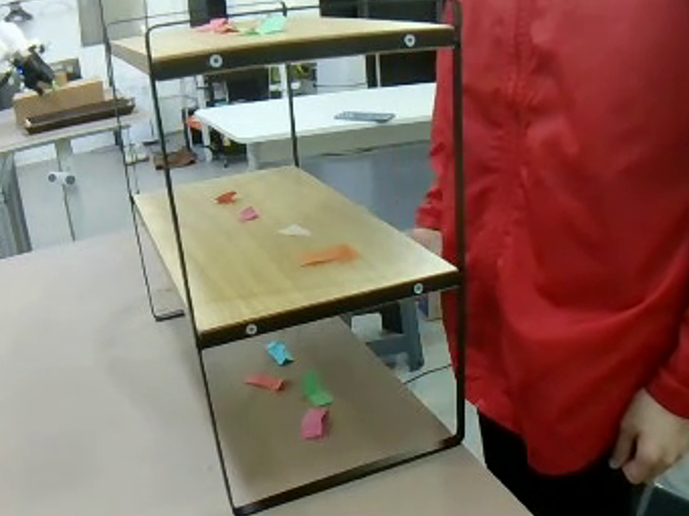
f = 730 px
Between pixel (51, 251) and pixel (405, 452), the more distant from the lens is pixel (51, 251).
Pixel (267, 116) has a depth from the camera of 2.373 m.
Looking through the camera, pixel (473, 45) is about 0.675 m away.
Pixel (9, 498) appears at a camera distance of 0.571 m.
